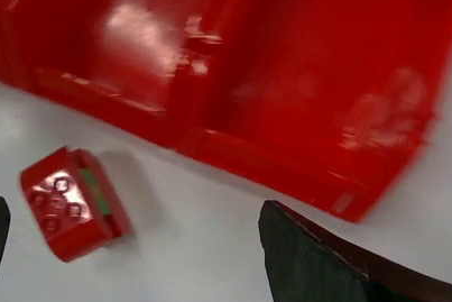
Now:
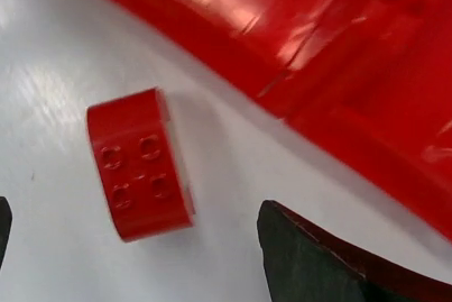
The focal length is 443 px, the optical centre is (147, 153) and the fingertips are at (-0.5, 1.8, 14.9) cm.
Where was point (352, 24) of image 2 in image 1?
[180, 69]
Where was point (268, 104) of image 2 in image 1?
[158, 140]
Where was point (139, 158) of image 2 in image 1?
[58, 193]
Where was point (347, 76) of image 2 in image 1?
[190, 105]
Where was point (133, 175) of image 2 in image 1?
[56, 206]
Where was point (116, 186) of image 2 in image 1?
[44, 217]
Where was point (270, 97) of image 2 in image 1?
[157, 134]
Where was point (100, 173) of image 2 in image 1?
[33, 212]
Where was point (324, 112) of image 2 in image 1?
[194, 135]
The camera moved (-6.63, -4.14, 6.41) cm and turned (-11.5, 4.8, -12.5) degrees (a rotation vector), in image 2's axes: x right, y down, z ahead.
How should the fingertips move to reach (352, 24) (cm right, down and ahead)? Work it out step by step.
Match in image 1: (180, 69)
Lens distortion: small
Without the rotation = (180, 69) rotated by (11.5, -4.8, 12.5) degrees = (172, -21)
Parallax in x = 172 − 352 = -180 px
Pixels from centre = 172 − 147 = 25 px
Depth = (focal length × move right − pixels from centre × move ahead) / parallax = (443 × (-6.63) − 25 × 6.41) / (-180) = (-2937.09 − 160.25) / (-180) = -3097.34 / (-180) = 17.2 cm
Right of the camera = (x − centre x) × depth / focal length = (352 − 147) × 17.2 / 443 = 8.0 cm
Down from the camera = (y − centre y) × depth / focal length = (24 − 153) × 17.2 / 443 = -5.0 cm
From the fingertips = (right, down, depth) − fingertips = (8.0, -5.0, 17.2) − (-0.5, 1.8, 14.9) = (8.5, -6.8, 2.3) cm
Would closing now pinch that exact spot? no
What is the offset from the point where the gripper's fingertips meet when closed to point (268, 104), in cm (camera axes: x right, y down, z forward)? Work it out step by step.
Match in image 1: (158, 140)
Lens distortion: small
Without the rotation = (158, 140) rotated by (11.5, -4.8, 12.5) degrees = (133, 49)
Parallax in x = 133 − 268 = -135 px
Pixels from centre = 133 − 147 = -14 px
Depth = (focal length × move right − pixels from centre × move ahead) / parallax = (443 × (-6.63) − (-14) × 6.41) / (-135) = (-2937.09 − (-89.74)) / (-135) = -2847.35 / (-135) = 21.1 cm
Right of the camera = (x − centre x) × depth / focal length = (268 − 147) × 21.1 / 443 = 5.8 cm
Down from the camera = (y − centre y) × depth / focal length = (104 − 153) × 21.1 / 443 = -2.3 cm
From the fingertips = (right, down, depth) − fingertips = (5.8, -2.3, 21.1) − (-0.5, 1.8, 14.9) = (6.3, -4.1, 6.2) cm
Would closing now pinch that exact spot? no
